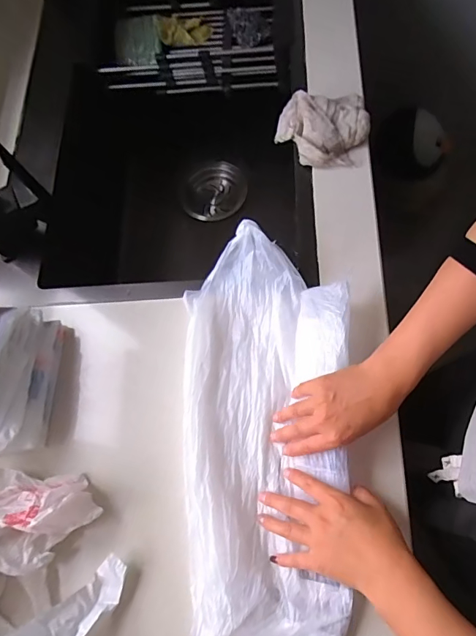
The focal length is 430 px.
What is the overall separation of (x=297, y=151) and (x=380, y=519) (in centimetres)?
52.1

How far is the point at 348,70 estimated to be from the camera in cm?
104.0

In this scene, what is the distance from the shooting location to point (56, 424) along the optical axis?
58.3cm

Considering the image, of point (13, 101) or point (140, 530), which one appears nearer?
point (140, 530)

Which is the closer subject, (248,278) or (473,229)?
(473,229)

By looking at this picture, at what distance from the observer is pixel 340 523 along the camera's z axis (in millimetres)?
384

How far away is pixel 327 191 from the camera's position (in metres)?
0.66

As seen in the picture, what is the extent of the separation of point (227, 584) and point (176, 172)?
0.78m

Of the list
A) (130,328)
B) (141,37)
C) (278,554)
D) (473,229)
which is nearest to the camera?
(473,229)

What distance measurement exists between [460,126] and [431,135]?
1.145 ft

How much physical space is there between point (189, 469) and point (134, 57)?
77.8 cm

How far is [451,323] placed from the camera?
37.3cm

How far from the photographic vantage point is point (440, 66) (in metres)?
1.44

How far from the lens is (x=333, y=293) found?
505 millimetres

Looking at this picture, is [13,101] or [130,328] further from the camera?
[13,101]

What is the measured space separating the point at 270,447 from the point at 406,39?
1428mm

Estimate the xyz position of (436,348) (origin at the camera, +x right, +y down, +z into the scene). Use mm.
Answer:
(192, 30, 384)

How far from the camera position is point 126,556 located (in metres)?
0.50

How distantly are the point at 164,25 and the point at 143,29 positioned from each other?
4.1cm

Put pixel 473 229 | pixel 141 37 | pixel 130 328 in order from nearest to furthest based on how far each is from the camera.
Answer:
pixel 473 229 < pixel 130 328 < pixel 141 37

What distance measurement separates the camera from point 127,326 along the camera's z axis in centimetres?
60.7

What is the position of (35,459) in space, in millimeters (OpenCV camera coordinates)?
(-231, 172, 551)

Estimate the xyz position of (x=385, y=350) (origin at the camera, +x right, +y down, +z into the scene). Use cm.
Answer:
(15.0, 3.5, 41.1)
